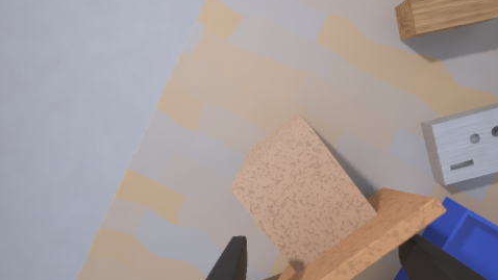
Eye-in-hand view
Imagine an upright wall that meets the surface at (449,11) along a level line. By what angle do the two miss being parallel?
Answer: 90 degrees
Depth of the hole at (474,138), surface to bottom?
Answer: 0.6 centimetres
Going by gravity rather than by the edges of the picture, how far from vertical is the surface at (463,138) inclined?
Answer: 90 degrees
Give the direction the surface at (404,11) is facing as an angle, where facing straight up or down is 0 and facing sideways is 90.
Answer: 90 degrees
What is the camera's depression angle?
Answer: 80 degrees
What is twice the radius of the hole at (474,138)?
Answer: 0.8 centimetres
